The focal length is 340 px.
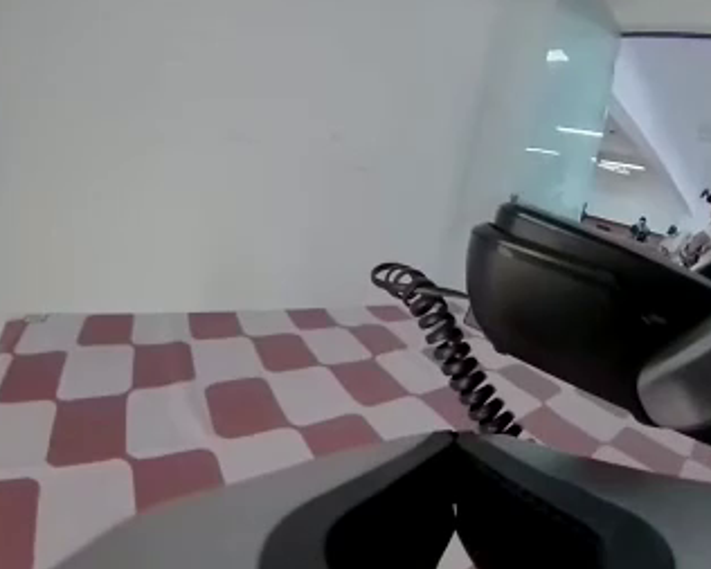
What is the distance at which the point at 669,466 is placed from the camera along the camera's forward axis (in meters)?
0.24

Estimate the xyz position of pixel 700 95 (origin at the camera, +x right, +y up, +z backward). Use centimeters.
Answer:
(225.7, 132.3, -132.8)

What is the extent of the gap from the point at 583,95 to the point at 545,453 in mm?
2070

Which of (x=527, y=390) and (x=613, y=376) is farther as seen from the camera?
(x=527, y=390)

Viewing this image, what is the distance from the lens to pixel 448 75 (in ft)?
3.63

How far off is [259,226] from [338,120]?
40.0cm

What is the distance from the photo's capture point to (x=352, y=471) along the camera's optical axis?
8.4 centimetres

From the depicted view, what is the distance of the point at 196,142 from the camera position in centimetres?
85.6

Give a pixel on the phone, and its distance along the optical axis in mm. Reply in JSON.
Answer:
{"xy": [601, 318], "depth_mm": 87}

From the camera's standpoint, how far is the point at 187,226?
36.46 inches

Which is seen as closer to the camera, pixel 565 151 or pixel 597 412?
pixel 597 412

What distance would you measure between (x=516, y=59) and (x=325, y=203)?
105.7cm

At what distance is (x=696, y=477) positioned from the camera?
219mm

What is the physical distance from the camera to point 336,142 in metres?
1.04

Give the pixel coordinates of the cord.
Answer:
(446, 358)

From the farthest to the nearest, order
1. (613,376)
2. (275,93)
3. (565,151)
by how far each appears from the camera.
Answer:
(565,151) → (275,93) → (613,376)

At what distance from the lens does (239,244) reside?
1012mm

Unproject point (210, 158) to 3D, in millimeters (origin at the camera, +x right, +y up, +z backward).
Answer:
(-398, 327, -889)

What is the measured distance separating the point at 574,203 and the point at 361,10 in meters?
1.56
